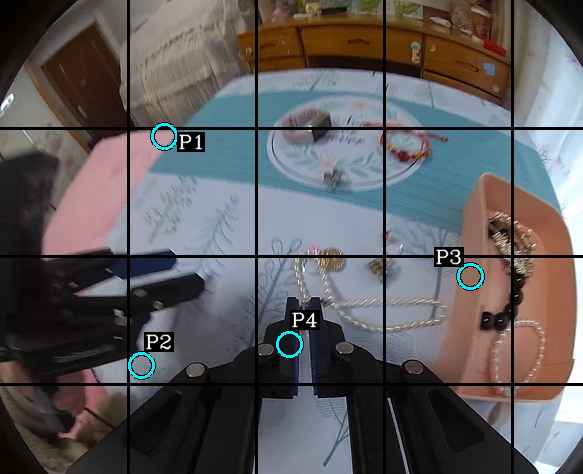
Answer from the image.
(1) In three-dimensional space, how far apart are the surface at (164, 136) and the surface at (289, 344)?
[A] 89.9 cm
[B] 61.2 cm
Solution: [A]
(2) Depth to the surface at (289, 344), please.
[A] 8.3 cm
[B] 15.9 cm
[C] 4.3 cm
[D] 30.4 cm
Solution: [A]
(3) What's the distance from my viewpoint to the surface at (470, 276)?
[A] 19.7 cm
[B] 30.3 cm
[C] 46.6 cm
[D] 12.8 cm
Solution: [D]
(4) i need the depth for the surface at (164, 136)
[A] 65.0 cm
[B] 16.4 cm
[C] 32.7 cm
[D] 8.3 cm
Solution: [A]
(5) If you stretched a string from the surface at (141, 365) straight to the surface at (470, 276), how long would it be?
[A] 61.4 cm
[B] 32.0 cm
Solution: [B]
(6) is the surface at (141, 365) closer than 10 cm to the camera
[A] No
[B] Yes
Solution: [A]
